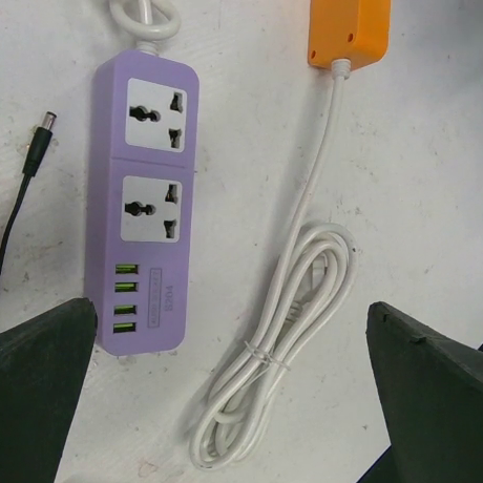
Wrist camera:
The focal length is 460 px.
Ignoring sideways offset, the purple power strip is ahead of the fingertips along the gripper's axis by 9.3 centimetres.
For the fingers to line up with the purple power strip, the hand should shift 4.9 centimetres to the left.
